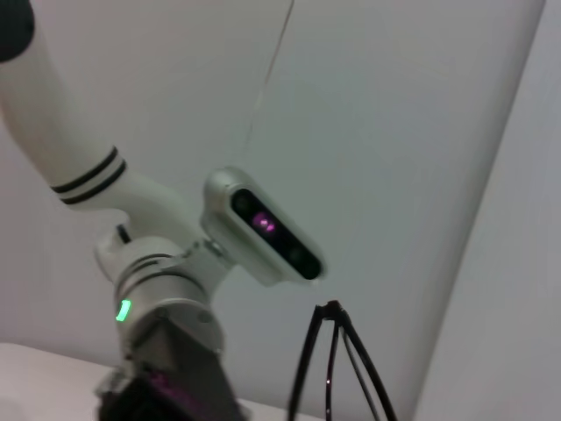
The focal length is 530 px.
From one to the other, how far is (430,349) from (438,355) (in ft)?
0.069

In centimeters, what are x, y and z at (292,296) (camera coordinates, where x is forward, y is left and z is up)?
(79.9, -0.9, -12.8)

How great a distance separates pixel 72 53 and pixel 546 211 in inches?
25.11

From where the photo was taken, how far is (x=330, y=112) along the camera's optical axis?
736 millimetres

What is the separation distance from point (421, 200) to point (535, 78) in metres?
0.217

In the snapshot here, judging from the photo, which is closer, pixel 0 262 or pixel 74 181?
pixel 74 181

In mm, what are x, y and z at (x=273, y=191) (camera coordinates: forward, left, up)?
(746, 17, 29)

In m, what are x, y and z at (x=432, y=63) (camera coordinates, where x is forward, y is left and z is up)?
(0.740, -0.202, 0.206)

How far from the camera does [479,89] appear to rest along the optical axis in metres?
0.756

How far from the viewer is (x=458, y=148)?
771 mm

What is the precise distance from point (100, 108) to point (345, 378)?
541mm

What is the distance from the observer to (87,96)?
0.690 m

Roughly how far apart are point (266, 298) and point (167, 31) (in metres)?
0.395

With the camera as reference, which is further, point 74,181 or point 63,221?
point 63,221

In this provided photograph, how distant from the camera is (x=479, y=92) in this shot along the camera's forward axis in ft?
2.484

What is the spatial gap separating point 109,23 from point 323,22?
27.3 centimetres

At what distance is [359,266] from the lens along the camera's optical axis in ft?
2.606

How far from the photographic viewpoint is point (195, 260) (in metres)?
0.319

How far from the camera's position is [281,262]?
12.33 inches

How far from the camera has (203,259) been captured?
32.0 cm

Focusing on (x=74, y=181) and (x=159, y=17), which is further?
(x=159, y=17)
